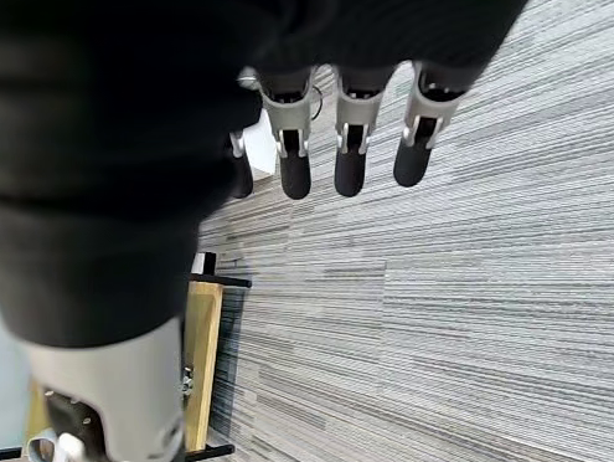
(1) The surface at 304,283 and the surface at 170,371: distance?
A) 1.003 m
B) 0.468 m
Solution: A
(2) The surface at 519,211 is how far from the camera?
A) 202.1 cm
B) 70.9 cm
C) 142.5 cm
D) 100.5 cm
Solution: B
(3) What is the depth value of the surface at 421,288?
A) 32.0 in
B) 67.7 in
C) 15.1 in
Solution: A
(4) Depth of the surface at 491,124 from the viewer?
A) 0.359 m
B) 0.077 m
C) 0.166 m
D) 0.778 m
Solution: D
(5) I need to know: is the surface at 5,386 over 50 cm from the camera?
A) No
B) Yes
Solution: B
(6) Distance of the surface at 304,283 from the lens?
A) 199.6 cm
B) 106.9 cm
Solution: B
